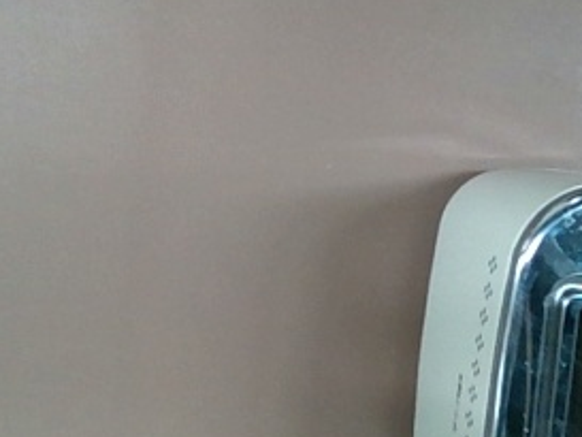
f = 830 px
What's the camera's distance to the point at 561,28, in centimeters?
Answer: About 54.2 cm
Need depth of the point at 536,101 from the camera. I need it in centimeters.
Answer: About 54.7 cm
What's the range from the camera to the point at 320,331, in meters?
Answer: About 0.557 m
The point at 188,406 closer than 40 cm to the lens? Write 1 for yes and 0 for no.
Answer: 0
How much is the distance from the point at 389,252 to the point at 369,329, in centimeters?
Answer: About 5.4 cm
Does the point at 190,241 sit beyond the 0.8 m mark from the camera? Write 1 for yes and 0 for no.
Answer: 0
